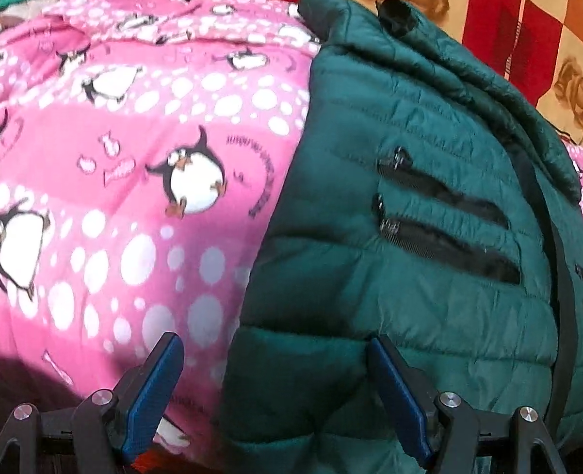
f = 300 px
(1) What's the distance from my viewpoint to the dark green quilted jacket at (400, 264)? Measure in cm.
Solution: approximately 13.1 cm
(2) How far is the point at (33, 326) from me, looking through this camera? Measure in cm.
Solution: approximately 10.9 cm
(3) pink penguin blanket visible? Yes or no?
Solution: yes
